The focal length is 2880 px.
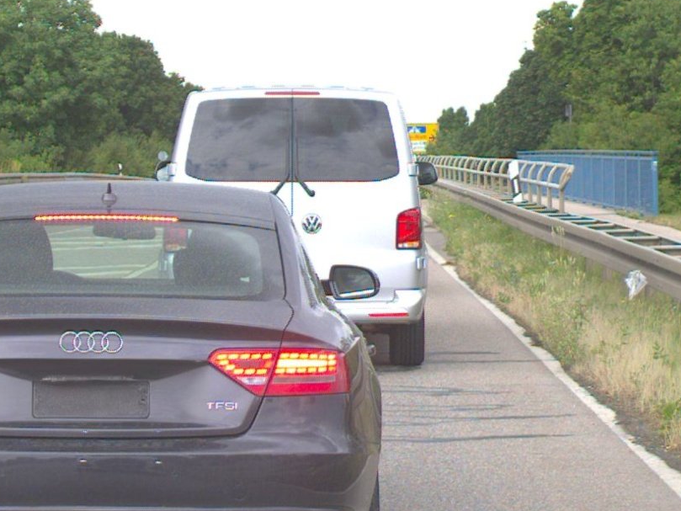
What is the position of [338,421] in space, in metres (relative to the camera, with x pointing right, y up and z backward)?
(-0.01, -0.50, -8.71)

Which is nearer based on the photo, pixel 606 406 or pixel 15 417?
pixel 15 417

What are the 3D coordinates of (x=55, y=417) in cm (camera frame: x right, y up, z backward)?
(-84, -48, -855)

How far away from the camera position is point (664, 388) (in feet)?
56.0

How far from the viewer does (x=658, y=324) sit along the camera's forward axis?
20771mm

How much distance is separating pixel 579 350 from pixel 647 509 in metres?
7.34

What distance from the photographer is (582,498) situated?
41.8 ft

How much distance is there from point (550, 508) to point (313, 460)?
13.1 feet

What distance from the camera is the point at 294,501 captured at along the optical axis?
336 inches

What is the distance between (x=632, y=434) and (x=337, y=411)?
283 inches

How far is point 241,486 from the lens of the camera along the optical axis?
8497mm

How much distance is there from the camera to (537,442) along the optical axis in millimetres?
15200

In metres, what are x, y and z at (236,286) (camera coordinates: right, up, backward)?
(-0.33, -0.10, -9.15)

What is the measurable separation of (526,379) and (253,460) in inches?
424

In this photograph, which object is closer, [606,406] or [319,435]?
[319,435]

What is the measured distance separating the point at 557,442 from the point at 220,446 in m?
7.02

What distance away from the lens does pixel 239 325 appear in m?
8.64

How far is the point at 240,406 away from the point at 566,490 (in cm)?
476

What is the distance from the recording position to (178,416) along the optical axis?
8571 millimetres

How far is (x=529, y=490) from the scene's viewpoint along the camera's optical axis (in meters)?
13.1

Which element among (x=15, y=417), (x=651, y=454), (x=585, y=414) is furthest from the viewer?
(x=585, y=414)

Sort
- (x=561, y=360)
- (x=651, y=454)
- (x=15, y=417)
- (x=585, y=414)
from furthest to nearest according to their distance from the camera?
(x=561, y=360) > (x=585, y=414) > (x=651, y=454) > (x=15, y=417)

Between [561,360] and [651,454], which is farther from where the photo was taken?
[561,360]
